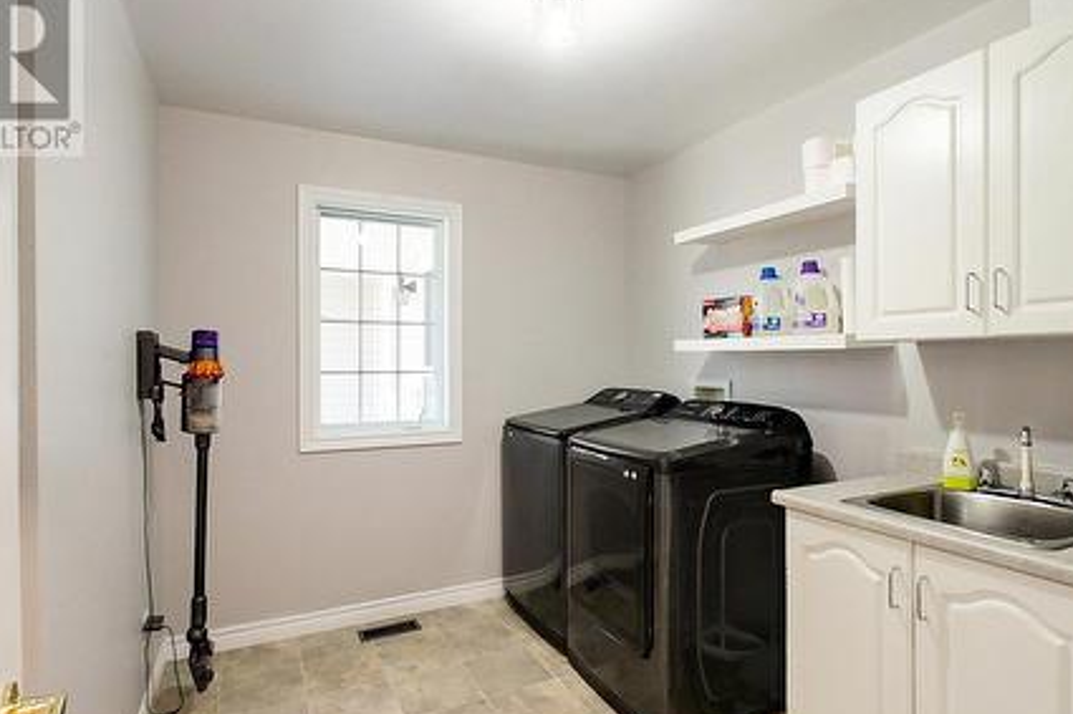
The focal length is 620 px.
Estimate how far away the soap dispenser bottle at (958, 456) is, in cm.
189.9
